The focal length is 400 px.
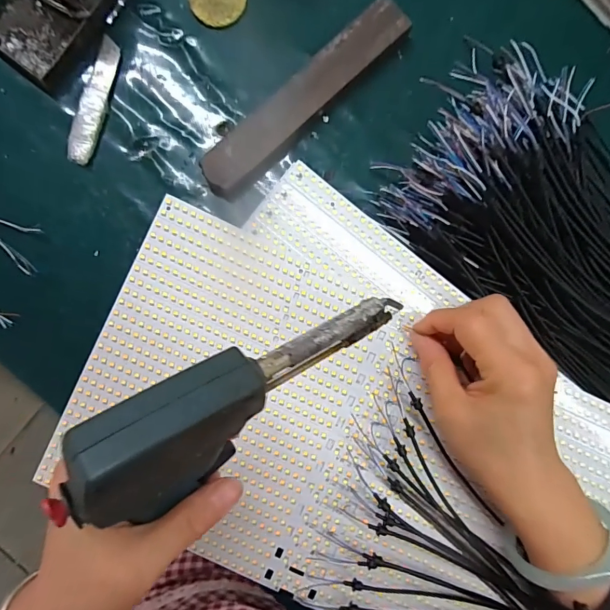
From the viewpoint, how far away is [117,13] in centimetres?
33.1

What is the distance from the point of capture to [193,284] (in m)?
0.296

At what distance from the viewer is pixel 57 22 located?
32.9 cm

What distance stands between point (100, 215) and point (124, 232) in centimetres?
2.4

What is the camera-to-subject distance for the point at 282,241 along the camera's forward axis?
0.302 metres

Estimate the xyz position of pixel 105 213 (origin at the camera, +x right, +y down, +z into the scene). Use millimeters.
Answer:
(-166, -76, 333)

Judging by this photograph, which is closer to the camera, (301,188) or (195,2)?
(301,188)

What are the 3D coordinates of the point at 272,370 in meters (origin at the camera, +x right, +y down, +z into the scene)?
(-0.016, 0.032, 0.191)

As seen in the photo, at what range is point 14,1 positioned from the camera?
1.067ft

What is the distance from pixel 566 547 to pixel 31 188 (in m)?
0.455

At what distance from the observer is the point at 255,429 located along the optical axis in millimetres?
297

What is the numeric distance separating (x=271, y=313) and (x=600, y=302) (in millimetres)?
248

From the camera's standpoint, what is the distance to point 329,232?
0.305 meters

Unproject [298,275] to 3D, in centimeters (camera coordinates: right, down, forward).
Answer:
(-0.5, -2.2, 30.1)

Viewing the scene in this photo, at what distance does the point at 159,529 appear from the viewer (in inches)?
7.40

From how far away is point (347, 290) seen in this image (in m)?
0.303

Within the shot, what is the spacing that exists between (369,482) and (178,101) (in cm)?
34.0

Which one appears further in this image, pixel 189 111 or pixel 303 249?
pixel 189 111

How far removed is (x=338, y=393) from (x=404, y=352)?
0.191 feet

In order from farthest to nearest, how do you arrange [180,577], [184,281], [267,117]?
1. [180,577]
2. [267,117]
3. [184,281]

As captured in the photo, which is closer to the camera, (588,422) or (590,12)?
(588,422)

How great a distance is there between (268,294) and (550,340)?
0.227 m

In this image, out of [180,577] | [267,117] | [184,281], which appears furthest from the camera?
[180,577]
